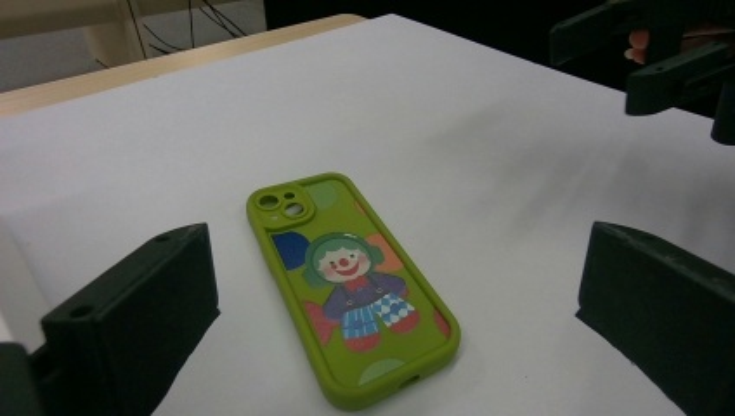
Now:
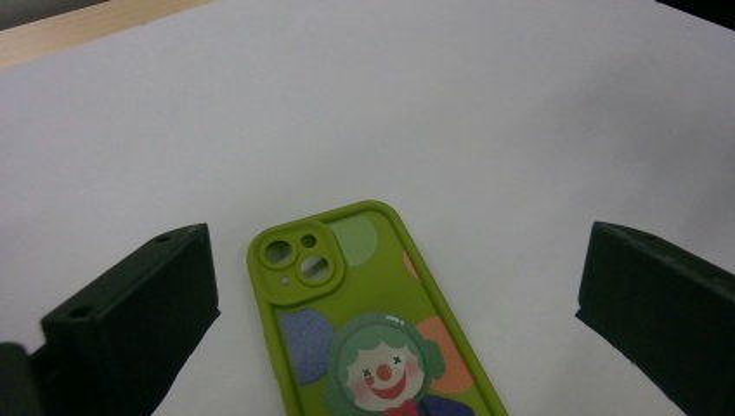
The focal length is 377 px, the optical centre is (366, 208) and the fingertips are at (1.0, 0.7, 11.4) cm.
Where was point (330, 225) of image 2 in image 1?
[305, 187]
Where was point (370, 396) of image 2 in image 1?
[335, 274]
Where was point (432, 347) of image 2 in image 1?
[375, 249]
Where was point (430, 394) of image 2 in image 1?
[375, 272]
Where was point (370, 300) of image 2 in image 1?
[333, 226]
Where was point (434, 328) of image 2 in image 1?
[377, 239]
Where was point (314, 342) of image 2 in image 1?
[296, 248]
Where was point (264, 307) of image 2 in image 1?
[260, 232]
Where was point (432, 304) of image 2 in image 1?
[375, 227]
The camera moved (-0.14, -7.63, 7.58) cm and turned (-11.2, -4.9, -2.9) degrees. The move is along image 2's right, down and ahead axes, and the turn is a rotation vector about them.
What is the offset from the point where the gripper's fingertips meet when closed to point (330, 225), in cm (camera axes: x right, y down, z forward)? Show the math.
Match in image 1: (305, 187)
Lens distortion: small
With the camera's turn undone = (305, 187) rotated by (11.2, 4.9, 2.9) degrees = (339, 110)
Shift in y = 110 - 225 = -115 px
Pixels from centre = 110 - 208 = -98 px
Depth = (focal length · move down - pixels from centre · move ahead) / shift = (377 · (-7.63) - (-98) · 7.58) / (-115) = (-2876.51 - (-742.84)) / (-115) = -2133.67 / (-115) = 18.6 cm
Right of the camera = (x - centre x) · depth / focal length = (330 - 366) · 18.6 / 377 = -1.8 cm
Down from the camera = (y - centre y) · depth / focal length = (225 - 208) · 18.6 / 377 = 0.8 cm
From the fingertips = (right, down, depth) - fingertips = (-1.8, 0.8, 18.6) - (1.0, 0.7, 11.4) = (-2.8, 0.1, 7.2) cm
Between the fingers? no
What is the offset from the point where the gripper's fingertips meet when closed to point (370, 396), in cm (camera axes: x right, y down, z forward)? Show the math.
Match in image 1: (335, 274)
Lens distortion: small
With the camera's turn undone = (335, 274) rotated by (11.2, 4.9, 2.9) degrees = (366, 199)
Shift in y = 199 - 396 = -197 px
Pixels from centre = 199 - 208 = -9 px
Depth = (focal length · move down - pixels from centre · move ahead) / shift = (377 · (-7.63) - (-9) · 7.58) / (-197) = (-2876.51 - (-68.22)) / (-197) = -2808.29 / (-197) = 14.3 cm
Right of the camera = (x - centre x) · depth / focal length = (370 - 366) · 14.3 / 377 = 0.2 cm
Down from the camera = (y - centre y) · depth / focal length = (396 - 208) · 14.3 / 377 = 7.1 cm
From the fingertips = (right, down, depth) - fingertips = (0.2, 7.1, 14.3) - (1.0, 0.7, 11.4) = (-0.8, 6.4, 2.9) cm
Between the fingers? no
